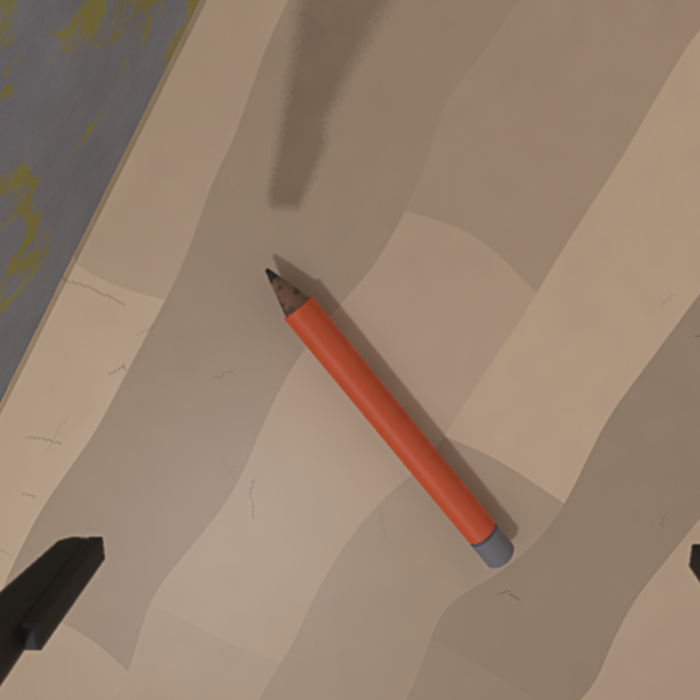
**What forward advance puts the fingertips level with the pen? Answer in a sentence.**
That'd be 0.066 metres.

**Give the two-axis move, ignoring depth, that centers the gripper on the spot at 635,43. Tell me briefly.**
0.051 metres right and 0.080 metres up.

**Fingertips: closer than 0.043 metres to the spot at 254,99?**
No.

**Where is the spot at 48,12 vertically relative to where my hand is pointing, in the wrist camera image? Answer in a sentence.**
Shift 0.095 metres up to line up.

**Compute the lateral displacement of the spot at 48,12 from the center of the fingertips. Tell me briefly.**
Maybe 0.101 metres left.

